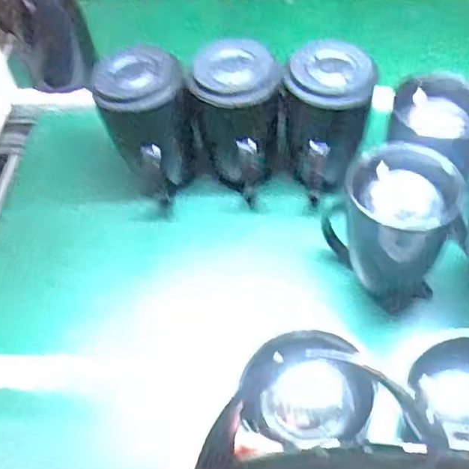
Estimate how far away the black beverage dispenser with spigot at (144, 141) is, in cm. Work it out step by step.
Opposite edges: (109, 56), (166, 215)
True size ≈ 23.5 cm
Size in pixels = √((166 - 109)² + (215 - 56)²) = 169 px
Focal length ≈ 600 px
Distance = focal length × true size / size in pixels = 600 × 23.5 / 169 = 83.4 cm
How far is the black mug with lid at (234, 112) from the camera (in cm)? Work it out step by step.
Opposite edges: (259, 43), (249, 207)
True size ≈ 23.1 cm
Size in pixels = √((259 - 249)² + (207 - 43)²) = 164 px
Distance = focal length × true size / size in pixels = 600 × 23.1 / 164 = 84.5 cm
